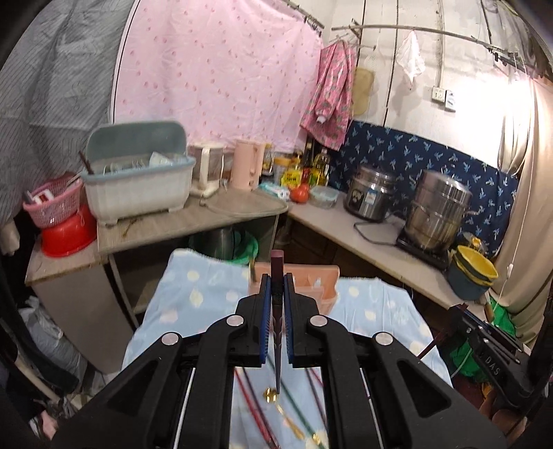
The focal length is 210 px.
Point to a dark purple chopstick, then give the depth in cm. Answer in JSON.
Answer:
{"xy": [277, 276], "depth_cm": 11.8}

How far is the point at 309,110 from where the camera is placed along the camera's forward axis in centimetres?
114.5

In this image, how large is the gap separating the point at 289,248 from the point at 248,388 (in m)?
0.915

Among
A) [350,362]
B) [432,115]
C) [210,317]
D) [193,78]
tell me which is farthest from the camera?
[432,115]

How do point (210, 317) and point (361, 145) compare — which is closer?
point (210, 317)

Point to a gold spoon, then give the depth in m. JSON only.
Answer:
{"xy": [271, 392], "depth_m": 0.288}

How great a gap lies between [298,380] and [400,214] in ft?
3.854

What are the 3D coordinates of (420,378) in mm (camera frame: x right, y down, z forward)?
(45, 48, 41)

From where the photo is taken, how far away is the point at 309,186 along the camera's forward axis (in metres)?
1.225

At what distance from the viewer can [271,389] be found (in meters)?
0.297

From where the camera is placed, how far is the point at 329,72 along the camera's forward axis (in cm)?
105.9

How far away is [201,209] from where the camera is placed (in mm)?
770

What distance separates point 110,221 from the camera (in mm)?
540

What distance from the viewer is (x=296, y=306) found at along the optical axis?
91 millimetres

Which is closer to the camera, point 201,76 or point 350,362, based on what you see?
point 350,362

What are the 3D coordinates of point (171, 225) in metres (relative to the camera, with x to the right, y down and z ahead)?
(-0.342, 0.002, 0.631)

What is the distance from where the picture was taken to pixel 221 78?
791mm

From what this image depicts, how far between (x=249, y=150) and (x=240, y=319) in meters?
0.956

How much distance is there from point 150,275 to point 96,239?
336mm
